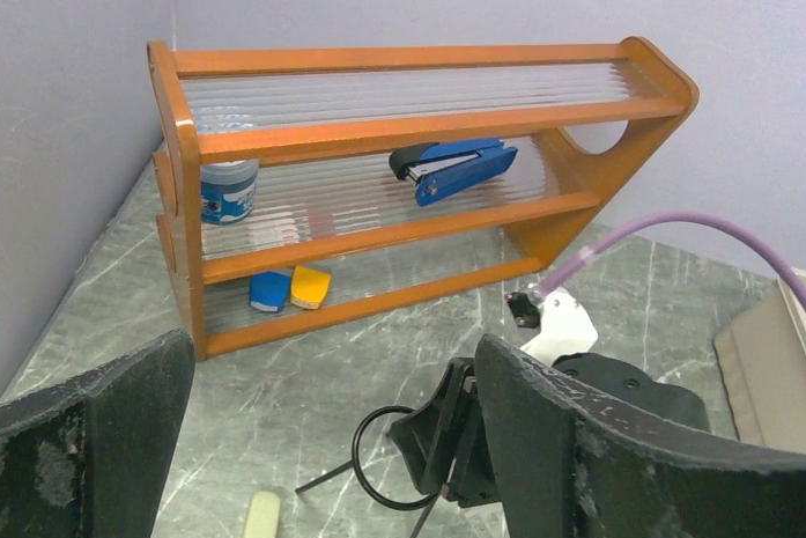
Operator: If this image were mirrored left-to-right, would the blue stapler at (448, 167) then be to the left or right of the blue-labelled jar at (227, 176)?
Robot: left
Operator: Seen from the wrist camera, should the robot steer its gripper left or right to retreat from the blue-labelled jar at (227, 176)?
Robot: right
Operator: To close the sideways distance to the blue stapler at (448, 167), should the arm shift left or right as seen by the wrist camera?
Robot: right
